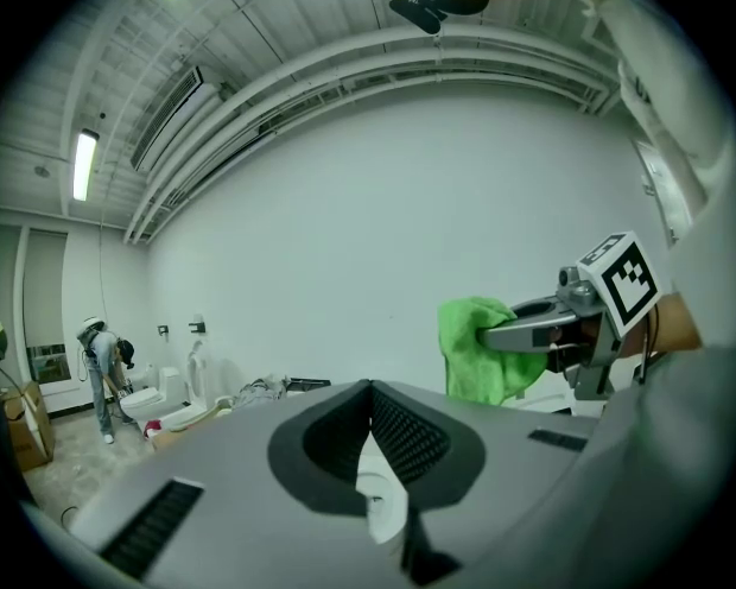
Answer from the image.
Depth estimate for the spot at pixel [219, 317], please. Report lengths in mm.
approx. 1219 mm

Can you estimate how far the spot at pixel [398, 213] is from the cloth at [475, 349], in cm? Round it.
approx. 83 cm

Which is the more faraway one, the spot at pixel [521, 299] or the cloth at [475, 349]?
the spot at pixel [521, 299]

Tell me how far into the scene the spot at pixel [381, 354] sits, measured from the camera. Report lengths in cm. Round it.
approx. 89 cm

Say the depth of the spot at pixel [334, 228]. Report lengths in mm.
approx. 946 mm

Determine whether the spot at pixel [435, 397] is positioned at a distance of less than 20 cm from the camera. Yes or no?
yes

